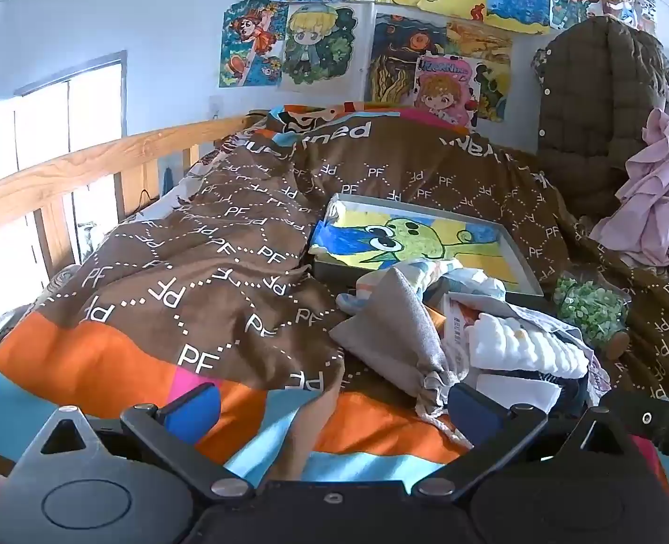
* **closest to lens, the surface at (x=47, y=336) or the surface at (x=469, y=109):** the surface at (x=47, y=336)
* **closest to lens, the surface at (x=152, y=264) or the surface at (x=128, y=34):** the surface at (x=152, y=264)
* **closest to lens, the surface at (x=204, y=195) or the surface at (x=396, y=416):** the surface at (x=396, y=416)
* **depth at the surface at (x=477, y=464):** 6cm
